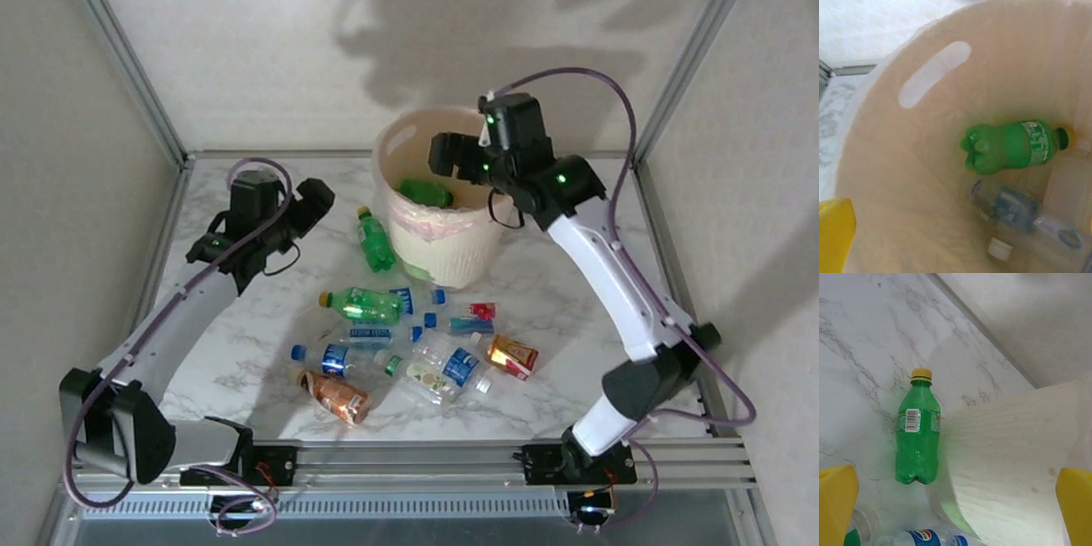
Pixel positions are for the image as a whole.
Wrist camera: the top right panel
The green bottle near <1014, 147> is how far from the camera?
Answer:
About 32.6 centimeters.
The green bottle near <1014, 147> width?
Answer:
About 5.9 centimeters.
